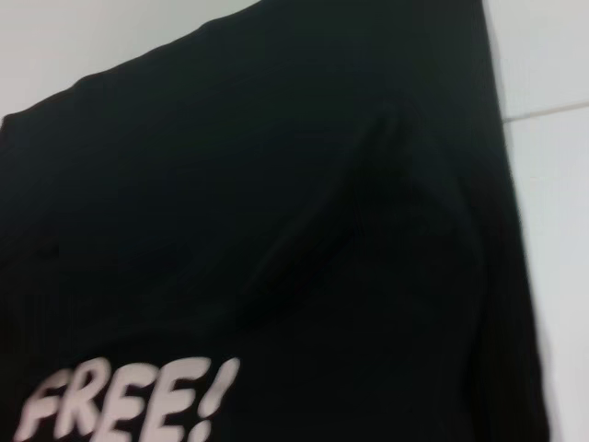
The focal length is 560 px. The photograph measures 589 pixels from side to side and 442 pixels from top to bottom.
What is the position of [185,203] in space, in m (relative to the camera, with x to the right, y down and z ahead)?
(-0.088, -0.015, 0.427)

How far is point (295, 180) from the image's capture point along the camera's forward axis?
0.39 meters

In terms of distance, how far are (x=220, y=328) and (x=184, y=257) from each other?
0.233ft

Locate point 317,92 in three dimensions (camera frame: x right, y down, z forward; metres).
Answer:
(0.013, -0.098, 0.420)

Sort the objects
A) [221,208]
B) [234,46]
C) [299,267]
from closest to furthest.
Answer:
[299,267], [221,208], [234,46]

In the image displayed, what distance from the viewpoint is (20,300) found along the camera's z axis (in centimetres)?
46.1

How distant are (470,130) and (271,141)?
147mm

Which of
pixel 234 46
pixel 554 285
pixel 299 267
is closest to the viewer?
pixel 554 285

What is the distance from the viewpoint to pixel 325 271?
1.097 ft

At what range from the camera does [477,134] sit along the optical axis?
334 millimetres

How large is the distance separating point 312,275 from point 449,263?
8.2 cm

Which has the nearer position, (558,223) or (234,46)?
(558,223)

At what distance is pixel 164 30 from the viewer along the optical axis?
58.6cm

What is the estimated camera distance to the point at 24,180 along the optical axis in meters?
0.56

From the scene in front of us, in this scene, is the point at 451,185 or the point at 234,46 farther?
the point at 234,46

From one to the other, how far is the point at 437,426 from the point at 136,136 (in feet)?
1.20

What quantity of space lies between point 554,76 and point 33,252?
16.78 inches

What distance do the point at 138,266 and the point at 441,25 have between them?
0.28 m

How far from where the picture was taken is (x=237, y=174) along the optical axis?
0.41 meters

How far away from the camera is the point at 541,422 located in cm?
24.3

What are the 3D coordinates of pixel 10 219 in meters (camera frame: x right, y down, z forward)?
(-0.275, -0.003, 0.533)

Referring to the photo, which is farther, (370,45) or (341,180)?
(370,45)

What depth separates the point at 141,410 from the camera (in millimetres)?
345
